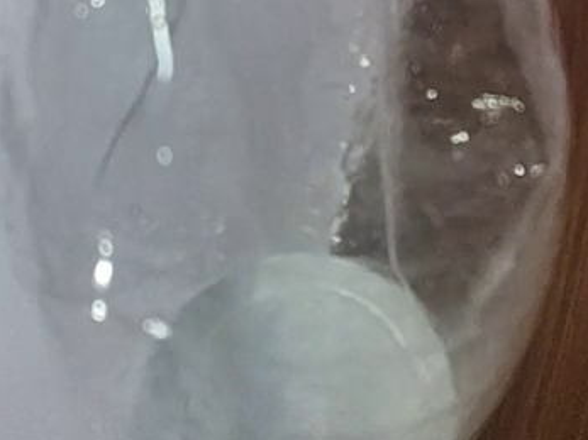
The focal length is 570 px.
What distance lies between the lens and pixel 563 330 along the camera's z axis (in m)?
0.338

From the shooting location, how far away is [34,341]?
495mm

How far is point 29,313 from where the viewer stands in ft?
1.615

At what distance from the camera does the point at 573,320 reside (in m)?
0.334

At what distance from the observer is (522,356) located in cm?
36.2

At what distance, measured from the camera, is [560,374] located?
1.080 ft

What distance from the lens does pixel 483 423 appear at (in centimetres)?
36.7
